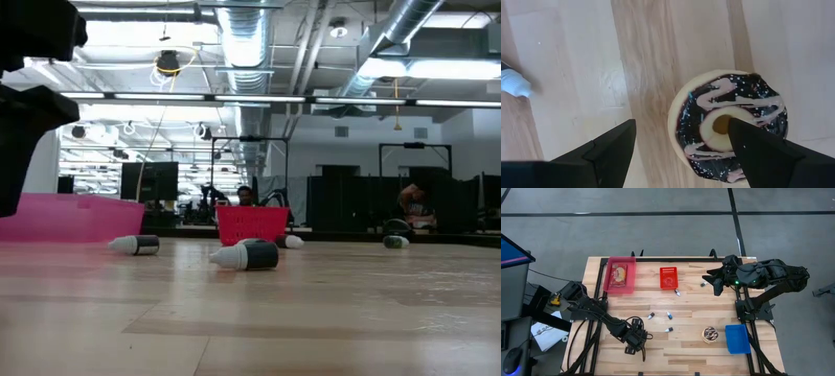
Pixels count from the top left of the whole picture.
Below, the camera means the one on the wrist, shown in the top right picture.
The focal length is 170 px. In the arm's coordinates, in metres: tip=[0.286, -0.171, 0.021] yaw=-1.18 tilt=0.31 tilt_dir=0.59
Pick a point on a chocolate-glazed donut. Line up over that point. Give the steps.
Chocolate-glazed donut: pixel (710, 104)
Spot straight below the gripper: (684, 123)
Offset right in the picture ≈ 0.016 m
Offset up in the picture ≈ 0.014 m
Picture right, in the arm's axes = (cos(yaw), sin(yaw)) = (cos(-1.18), sin(-1.18)) = (0.381, -0.925)
Picture up, in the arm's axes = (-sin(yaw), cos(yaw)) = (0.925, 0.381)
Move = offset right × picture right + offset up × picture up = 0.016 × (0.381, -0.925) + 0.014 × (0.925, 0.381) = (0.019, -0.009) m
Goal = tip + move = (0.286, -0.171) + (0.019, -0.009) = (0.305, -0.180) m
Distance to move = √(0.019² + (-0.009)²) = 0.021 m
Lined up already (within 0.02 m)? 0.021 ≥ 0.02, so no
